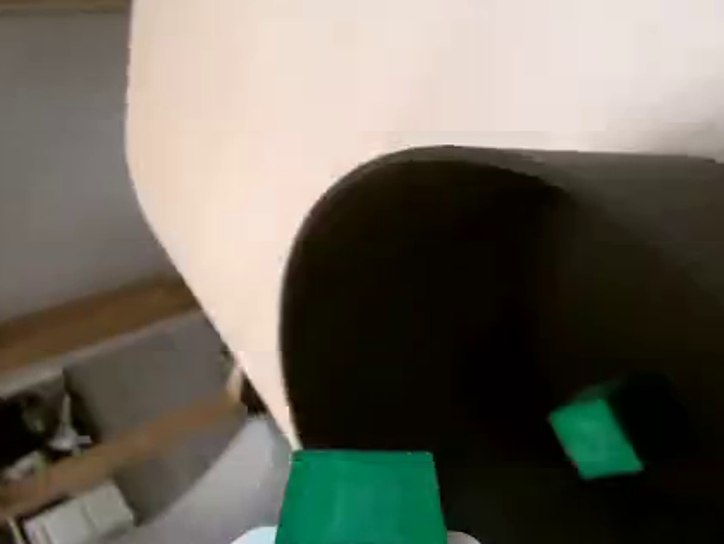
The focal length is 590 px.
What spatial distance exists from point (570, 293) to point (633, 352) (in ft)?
0.084

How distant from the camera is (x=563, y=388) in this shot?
21.4 centimetres

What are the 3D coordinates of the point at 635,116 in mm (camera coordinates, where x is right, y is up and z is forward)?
(74, 42, 182)

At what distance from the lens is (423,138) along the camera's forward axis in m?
0.242

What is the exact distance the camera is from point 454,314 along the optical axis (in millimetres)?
207

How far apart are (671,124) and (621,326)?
59mm

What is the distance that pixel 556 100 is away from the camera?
20.0cm

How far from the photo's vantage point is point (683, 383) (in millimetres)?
186

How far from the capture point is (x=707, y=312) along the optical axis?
177mm

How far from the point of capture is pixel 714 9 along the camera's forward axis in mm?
162

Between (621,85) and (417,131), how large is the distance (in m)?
0.079

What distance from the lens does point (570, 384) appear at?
211 mm

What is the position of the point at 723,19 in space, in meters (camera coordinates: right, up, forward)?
(0.085, 0.059, 0.161)

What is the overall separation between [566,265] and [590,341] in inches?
1.02

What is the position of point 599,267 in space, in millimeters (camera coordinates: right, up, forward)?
(72, 1, 196)

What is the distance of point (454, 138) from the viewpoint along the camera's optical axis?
231mm
